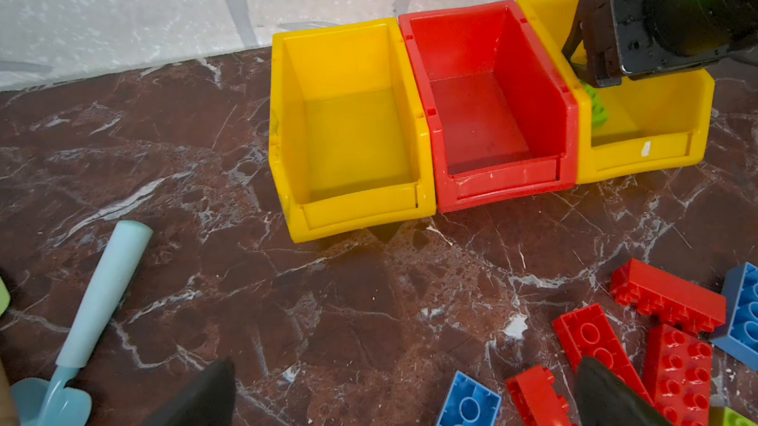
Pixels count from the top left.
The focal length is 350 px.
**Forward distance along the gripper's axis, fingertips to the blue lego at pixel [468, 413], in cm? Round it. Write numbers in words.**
Seven centimetres

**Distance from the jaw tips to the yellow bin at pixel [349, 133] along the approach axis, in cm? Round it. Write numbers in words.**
Twenty-eight centimetres

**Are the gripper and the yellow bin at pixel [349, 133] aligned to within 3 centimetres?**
No

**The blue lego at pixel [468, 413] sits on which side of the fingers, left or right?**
Right

